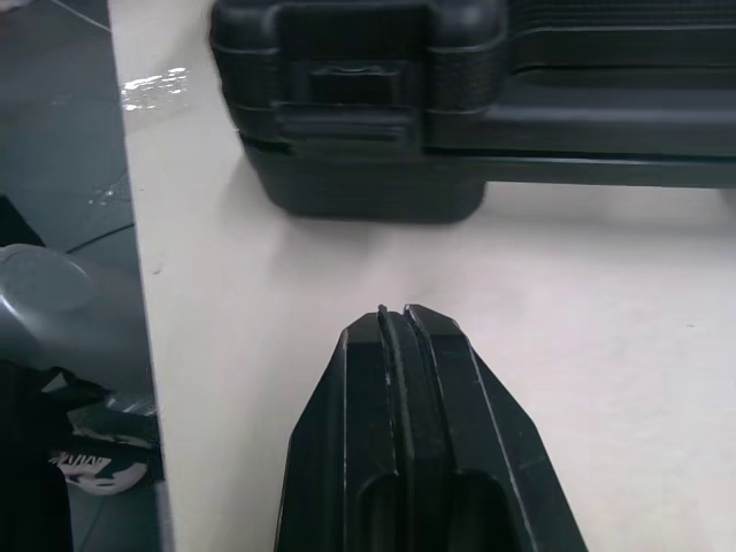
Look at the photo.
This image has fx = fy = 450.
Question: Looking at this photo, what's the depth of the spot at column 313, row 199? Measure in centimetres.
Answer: 13.6

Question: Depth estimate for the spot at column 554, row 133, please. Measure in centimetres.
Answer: 10.2

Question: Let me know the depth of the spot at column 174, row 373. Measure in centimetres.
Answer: 11.9

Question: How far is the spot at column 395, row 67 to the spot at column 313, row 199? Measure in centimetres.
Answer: 5.0

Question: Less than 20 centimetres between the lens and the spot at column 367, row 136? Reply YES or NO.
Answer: YES

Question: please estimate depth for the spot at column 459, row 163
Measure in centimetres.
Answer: 11.2

